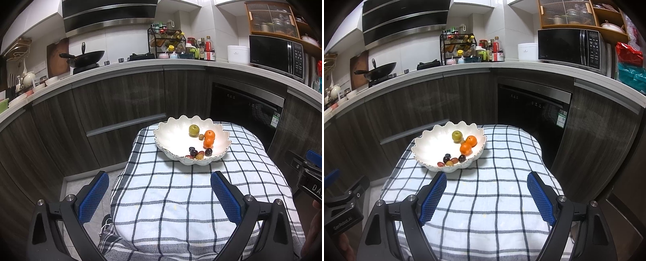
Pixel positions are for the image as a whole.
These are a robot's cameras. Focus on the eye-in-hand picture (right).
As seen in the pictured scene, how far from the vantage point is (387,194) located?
280 millimetres

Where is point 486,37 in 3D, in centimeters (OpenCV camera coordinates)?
(-0.3, -106.9, 99.6)

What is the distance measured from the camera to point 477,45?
3.289 feet

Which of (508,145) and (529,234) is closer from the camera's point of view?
(529,234)

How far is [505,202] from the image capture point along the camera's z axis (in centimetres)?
29.0

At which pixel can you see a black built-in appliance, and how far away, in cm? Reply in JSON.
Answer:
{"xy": [533, 108], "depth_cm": 66.3}

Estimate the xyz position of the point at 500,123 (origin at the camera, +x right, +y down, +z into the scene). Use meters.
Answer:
(0.120, -0.131, 1.033)

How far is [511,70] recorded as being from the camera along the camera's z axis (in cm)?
71.0

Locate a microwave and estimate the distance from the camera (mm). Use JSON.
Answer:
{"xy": [570, 48], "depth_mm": 428}

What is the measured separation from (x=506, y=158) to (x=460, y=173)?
0.17m

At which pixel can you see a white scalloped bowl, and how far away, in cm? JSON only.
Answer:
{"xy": [428, 144], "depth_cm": 48.5}

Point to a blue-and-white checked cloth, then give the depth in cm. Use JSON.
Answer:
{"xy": [495, 190], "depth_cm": 32.7}

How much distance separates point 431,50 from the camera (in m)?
0.96

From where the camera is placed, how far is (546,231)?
0.638ft

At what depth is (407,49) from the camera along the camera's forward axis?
0.82 meters

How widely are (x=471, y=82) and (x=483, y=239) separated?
89.2 centimetres

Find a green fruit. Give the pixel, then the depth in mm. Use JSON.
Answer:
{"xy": [456, 135], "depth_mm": 504}

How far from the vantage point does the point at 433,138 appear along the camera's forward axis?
510mm

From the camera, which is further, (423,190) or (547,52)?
(547,52)

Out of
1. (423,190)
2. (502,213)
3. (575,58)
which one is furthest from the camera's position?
(575,58)

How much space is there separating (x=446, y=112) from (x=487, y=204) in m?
0.73

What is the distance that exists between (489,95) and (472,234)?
3.042ft
